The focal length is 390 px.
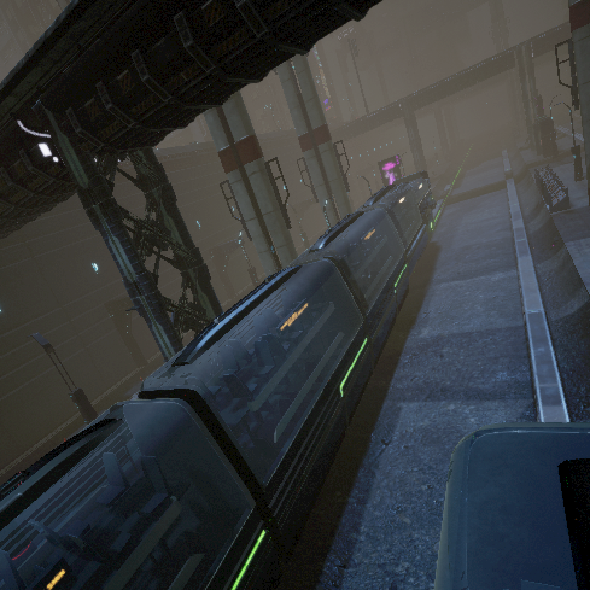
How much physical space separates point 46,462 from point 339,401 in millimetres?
8072

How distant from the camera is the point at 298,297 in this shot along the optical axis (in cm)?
1486

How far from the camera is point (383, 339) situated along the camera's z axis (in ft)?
54.0

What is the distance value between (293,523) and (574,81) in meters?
25.9

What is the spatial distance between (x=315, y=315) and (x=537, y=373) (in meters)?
7.01

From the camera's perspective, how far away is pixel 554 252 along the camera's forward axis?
21.5m

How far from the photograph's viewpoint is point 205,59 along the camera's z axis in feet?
27.0

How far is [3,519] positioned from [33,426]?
18.6 meters

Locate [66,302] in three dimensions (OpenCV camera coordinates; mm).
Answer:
(-14124, 468, 22801)

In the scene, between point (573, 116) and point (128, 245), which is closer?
point (128, 245)

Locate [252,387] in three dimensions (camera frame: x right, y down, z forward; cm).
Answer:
(-103, 223, 900)

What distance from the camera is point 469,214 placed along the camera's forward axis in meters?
38.3

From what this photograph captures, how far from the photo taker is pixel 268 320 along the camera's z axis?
12.8 m

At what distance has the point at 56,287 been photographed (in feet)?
72.9

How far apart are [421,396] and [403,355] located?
3.42m

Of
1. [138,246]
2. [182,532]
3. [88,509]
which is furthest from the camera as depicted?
[138,246]

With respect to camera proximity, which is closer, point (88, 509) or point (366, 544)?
point (88, 509)

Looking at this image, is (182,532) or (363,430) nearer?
(182,532)

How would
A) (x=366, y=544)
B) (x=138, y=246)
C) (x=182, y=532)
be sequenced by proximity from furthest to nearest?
(x=138, y=246), (x=366, y=544), (x=182, y=532)

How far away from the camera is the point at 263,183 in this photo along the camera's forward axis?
19.7 metres

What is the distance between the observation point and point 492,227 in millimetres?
31606

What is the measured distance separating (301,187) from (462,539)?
49.7 meters

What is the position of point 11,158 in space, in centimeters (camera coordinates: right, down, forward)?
(-879, -419, 1165)
